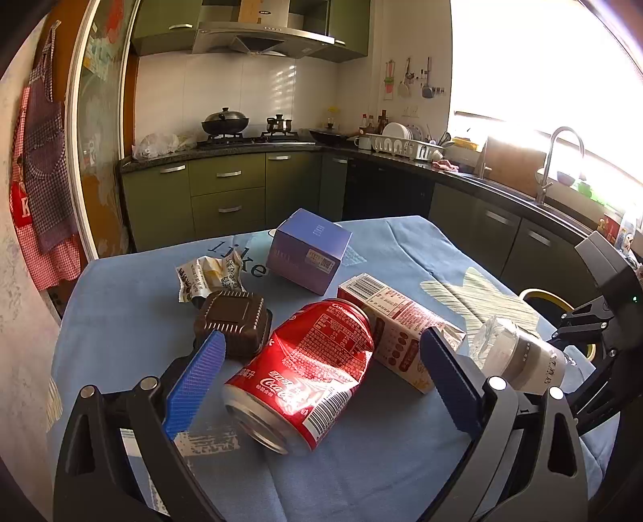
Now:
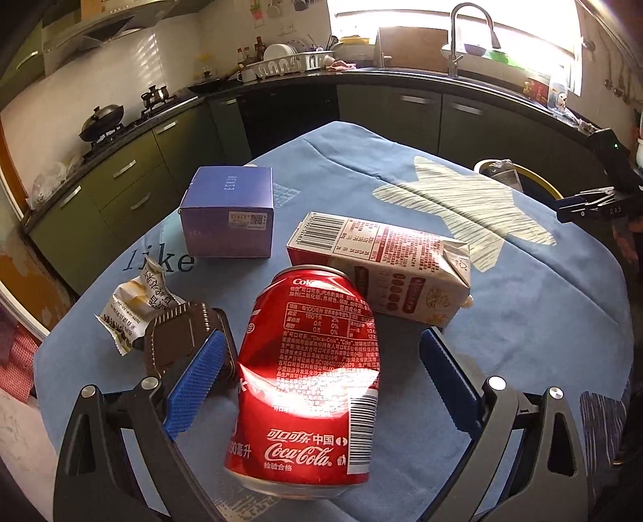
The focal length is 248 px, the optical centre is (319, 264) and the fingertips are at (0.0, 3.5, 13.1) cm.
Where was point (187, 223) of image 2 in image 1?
[277, 242]
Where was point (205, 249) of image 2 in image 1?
[279, 267]
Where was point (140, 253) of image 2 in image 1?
[226, 245]
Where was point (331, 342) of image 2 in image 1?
[338, 349]
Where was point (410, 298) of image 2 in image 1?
[406, 359]
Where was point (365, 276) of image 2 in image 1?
[382, 328]
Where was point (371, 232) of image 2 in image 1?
[398, 300]
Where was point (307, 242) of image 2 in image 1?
[353, 289]
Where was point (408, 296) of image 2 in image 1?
[406, 356]
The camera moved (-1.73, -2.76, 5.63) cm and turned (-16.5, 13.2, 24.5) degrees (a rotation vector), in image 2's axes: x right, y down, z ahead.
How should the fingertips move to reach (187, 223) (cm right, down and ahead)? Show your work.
In image 1: (277, 242)
Lens distortion: too large to triangulate
Depth ≈ 17.9 cm
Right of the camera ≈ -10.7 cm
Down from the camera ≈ -3.4 cm
Offset = (right, down, depth) − fingertips = (-10.7, -3.4, 17.9) − (0.0, 3.5, 13.1) = (-10.7, -6.9, 4.8) cm
Between the fingers? no
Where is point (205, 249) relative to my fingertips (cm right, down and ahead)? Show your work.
In image 1: (279, 267)
Lens distortion: small
Without the rotation = (279, 267) rotated by (16.5, -13.2, -24.5) degrees = (206, 225)
Parallax in y = 225 − 249 = -24 px
Pixels from centre = 225 − 264 = -39 px
Depth = (focal length × move down − pixels from centre × move ahead) ÷ parallax = (248 × (-2.76) − (-39) × 5.63) ÷ (-24) = (-684.48 − (-219.57)) ÷ (-24) = -464.91 ÷ (-24) = 19.4 cm
Right of the camera ≈ -9.6 cm
Down from the camera ≈ -1.3 cm
Offset = (right, down, depth) − fingertips = (-9.6, -1.3, 19.4) − (0.0, 3.5, 13.1) = (-9.6, -4.8, 6.3) cm
Between the fingers? no
